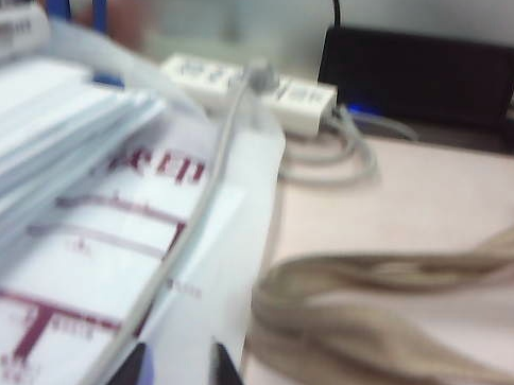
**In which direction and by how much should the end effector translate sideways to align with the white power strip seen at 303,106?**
7.9cm to the right.

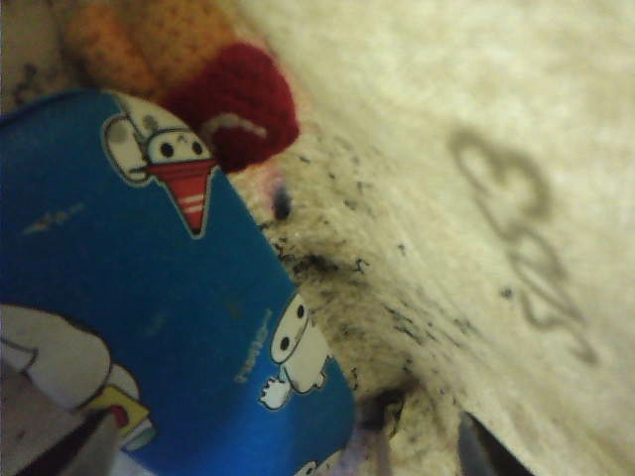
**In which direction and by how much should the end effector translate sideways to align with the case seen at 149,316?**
2.8cm to the left.

